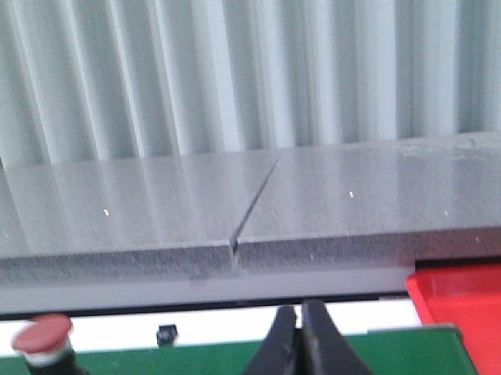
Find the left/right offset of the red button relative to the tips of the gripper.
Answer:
162 mm to the left.
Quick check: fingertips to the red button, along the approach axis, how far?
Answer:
149 mm.
